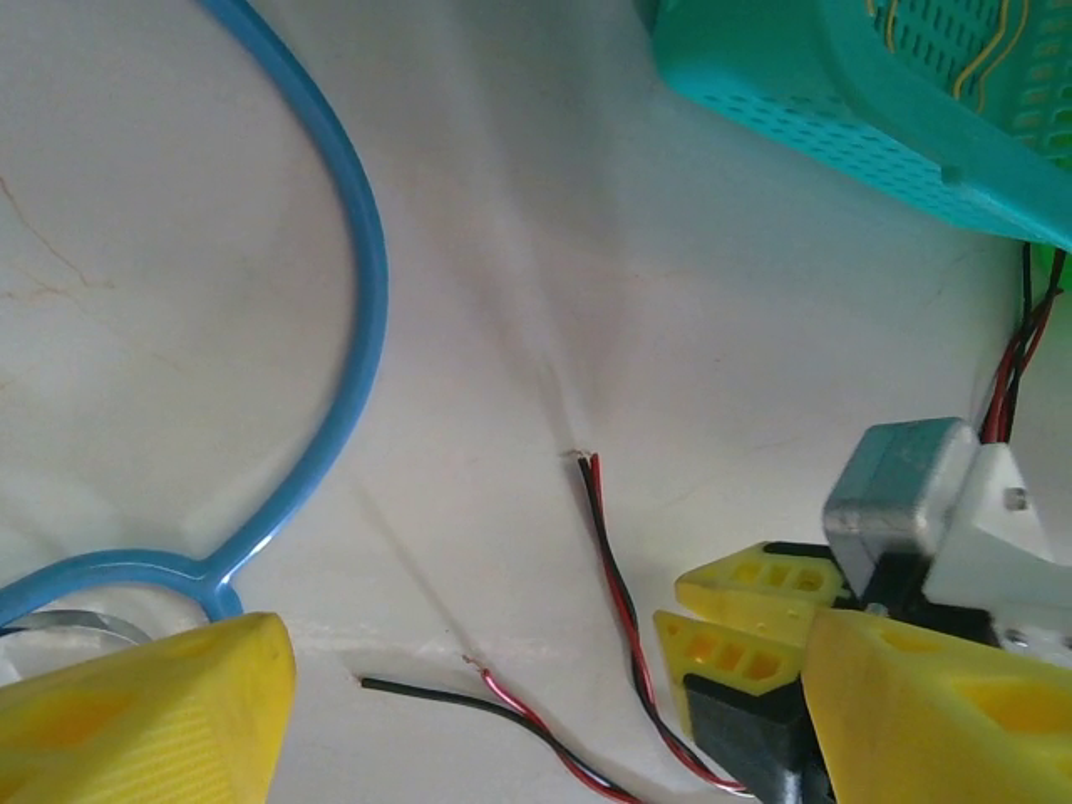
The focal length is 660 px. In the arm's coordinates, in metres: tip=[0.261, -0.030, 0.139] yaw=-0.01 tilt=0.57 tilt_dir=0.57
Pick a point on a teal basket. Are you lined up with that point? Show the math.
Teal basket: at (932, 99)
Going straight down, the gripper lands at: (354, 464)
Gap right in the picture ≈ 0.103 m
Gap up in the picture ≈ 0.090 m
Picture right, in the arm's axes = (cos(yaw), sin(yaw)) = (cos(-0.01), sin(-0.01)) = (1.000, -0.010)
Picture up, in the arm's axes = (-sin(yaw), cos(yaw)) = (0.010, 1.000)
Move = gap right × picture right + gap up × picture up = 0.103 × (1.000, -0.010) + 0.090 × (0.010, 1.000) = (0.104, 0.089) m
Goal = tip + move = (0.261, -0.030) + (0.104, 0.089) = (0.365, 0.059) m
Distance to move = √(0.104² + 0.089²) = 0.137 m
Lined up (within 0.02 m)? 0.137 ≥ 0.02, so no
